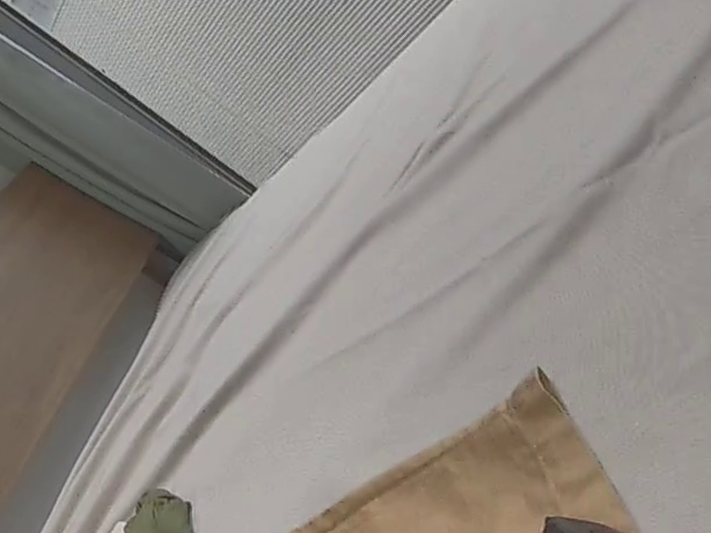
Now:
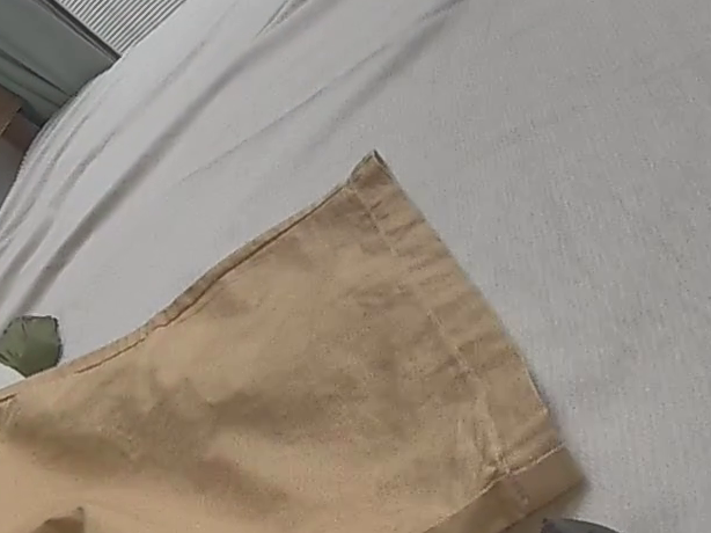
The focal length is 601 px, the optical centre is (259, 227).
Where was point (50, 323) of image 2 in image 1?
[183, 509]
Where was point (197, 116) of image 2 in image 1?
[334, 281]
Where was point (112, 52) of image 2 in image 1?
[247, 186]
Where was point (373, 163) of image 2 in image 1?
[538, 388]
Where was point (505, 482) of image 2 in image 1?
out of view
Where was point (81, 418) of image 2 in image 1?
out of view
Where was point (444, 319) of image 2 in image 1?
out of view
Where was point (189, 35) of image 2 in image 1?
[322, 175]
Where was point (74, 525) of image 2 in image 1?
out of view
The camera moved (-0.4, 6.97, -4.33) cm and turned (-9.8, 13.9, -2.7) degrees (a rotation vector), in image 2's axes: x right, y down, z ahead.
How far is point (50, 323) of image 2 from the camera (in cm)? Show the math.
Match in image 1: (183, 509)
Lens distortion: too large to triangulate
Estimated depth: about 57.3 cm
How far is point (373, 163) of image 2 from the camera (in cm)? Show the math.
Match in image 1: (538, 388)
Lens distortion: too large to triangulate
Estimated depth: about 34.9 cm
